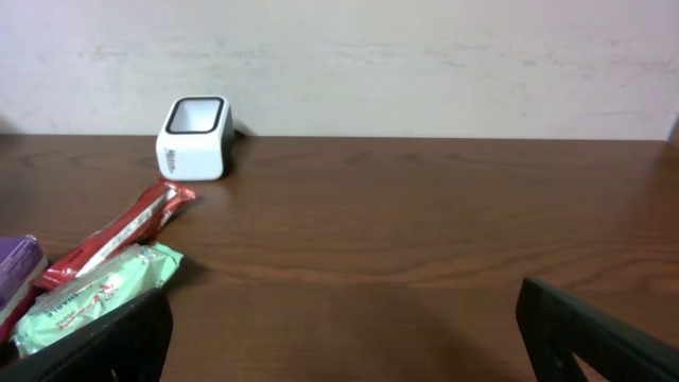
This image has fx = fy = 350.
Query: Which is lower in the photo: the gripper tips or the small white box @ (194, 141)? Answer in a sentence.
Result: The gripper tips are lower in the photo.
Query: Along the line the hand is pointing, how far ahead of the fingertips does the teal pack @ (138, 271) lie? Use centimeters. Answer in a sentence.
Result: Along the gripper's pointing direction, the teal pack @ (138, 271) lies ahead of the fingertips by 15.3 centimeters.
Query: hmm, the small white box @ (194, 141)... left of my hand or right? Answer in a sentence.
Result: To line up with the small white box @ (194, 141), the gripper must shift left.
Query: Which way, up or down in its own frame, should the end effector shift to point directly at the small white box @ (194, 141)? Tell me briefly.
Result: You'd move down.
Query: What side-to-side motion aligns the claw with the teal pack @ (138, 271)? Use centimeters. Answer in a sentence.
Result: Measured sideways from the fingers, the position of the teal pack @ (138, 271) is 16.2 centimeters to the left.
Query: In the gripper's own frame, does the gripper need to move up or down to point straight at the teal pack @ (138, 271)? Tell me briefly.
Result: Move the gripper down.
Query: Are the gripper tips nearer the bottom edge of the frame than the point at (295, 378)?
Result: No.
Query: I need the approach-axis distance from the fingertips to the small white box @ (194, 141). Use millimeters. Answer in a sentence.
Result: Measured along the approach axis, the fingertips are short of the small white box @ (194, 141) by 365 millimeters.
